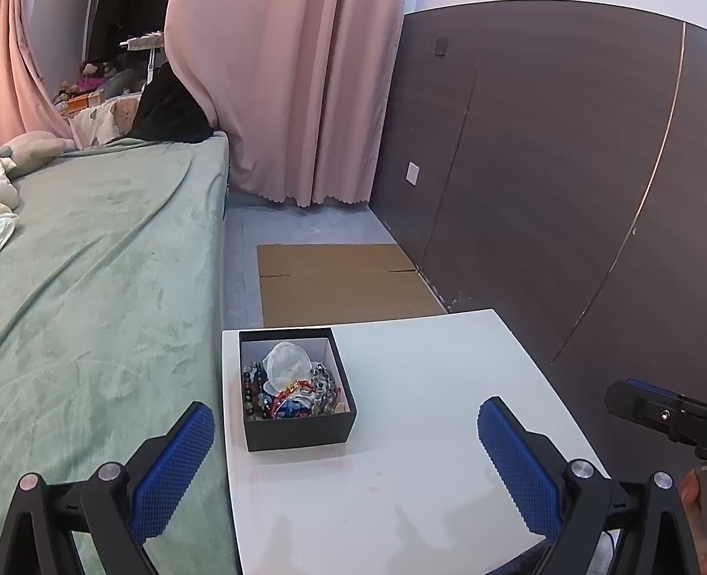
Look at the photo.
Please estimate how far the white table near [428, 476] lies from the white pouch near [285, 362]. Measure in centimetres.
19.7 centimetres
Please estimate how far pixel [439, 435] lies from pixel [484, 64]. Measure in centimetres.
117.7 centimetres
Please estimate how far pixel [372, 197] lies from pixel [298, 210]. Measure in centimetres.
44.1 centimetres
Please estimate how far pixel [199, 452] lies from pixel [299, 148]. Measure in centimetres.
168.0 centimetres
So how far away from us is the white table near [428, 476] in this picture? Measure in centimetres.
30.3 centimetres
